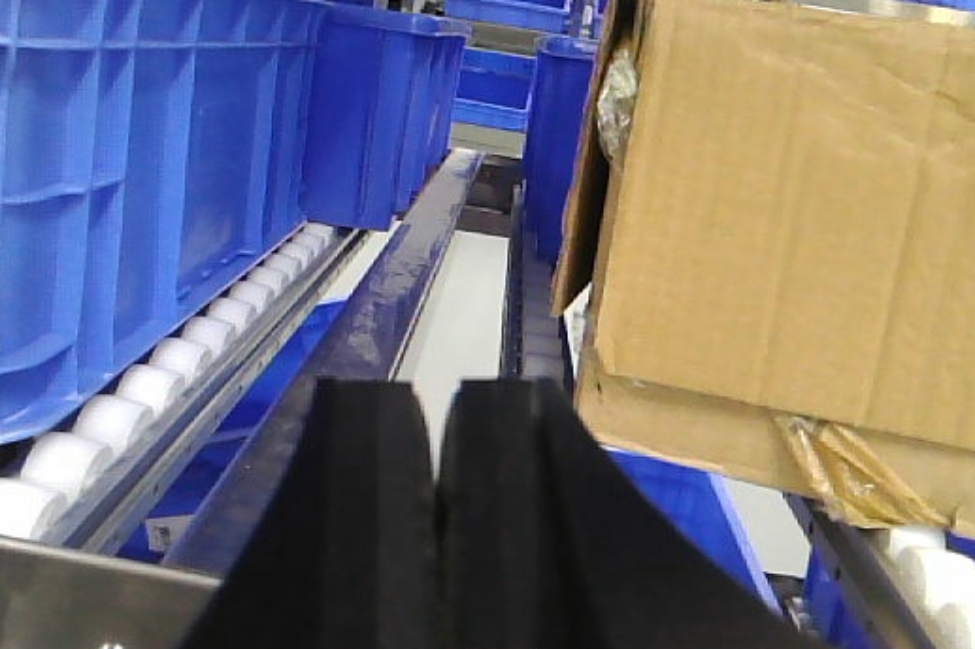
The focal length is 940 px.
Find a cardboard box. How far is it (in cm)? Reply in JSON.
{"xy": [811, 246], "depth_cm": 36.6}
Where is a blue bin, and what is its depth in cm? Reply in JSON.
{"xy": [59, 149], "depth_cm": 32.0}
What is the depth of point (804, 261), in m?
0.367
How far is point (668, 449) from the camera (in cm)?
39.5
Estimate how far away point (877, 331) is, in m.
0.364
